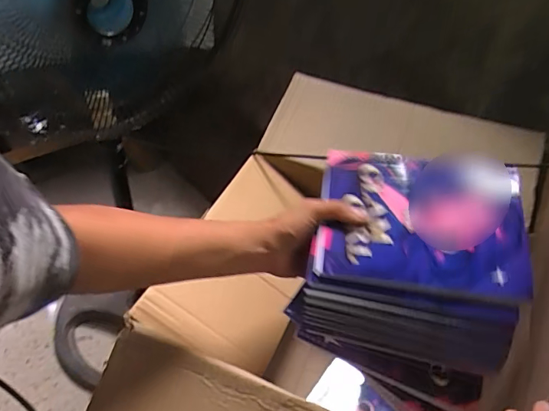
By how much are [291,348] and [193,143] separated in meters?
0.93

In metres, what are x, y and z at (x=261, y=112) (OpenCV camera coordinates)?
(-0.041, -0.304, 1.451)

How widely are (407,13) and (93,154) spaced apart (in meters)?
0.78

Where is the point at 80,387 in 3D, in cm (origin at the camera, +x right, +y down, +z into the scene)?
(-48.7, 45.8, 111.6)

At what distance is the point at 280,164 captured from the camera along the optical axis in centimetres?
69.4

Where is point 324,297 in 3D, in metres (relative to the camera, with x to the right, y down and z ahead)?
(0.048, 0.088, 0.424)

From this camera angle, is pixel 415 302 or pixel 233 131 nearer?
pixel 415 302

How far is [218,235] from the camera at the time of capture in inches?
17.12

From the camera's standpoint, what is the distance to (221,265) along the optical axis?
1.422ft

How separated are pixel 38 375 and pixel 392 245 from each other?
3.515 feet

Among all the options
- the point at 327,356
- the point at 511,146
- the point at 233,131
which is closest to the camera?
the point at 511,146

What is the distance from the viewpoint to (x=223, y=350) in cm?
52.3

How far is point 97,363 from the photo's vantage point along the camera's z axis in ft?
3.91

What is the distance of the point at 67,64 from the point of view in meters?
0.75

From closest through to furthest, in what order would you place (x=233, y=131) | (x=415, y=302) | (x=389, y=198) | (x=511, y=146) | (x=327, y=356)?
(x=415, y=302) < (x=389, y=198) < (x=511, y=146) < (x=327, y=356) < (x=233, y=131)

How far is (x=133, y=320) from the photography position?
48.8 centimetres

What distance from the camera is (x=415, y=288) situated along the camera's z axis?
414 mm

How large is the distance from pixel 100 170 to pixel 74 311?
0.52 m

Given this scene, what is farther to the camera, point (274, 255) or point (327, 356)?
point (327, 356)

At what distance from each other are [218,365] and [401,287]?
0.20m

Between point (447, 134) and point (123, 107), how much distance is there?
53.9cm

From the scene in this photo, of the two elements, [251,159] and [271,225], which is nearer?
[271,225]

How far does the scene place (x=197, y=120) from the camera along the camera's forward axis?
1.43 meters
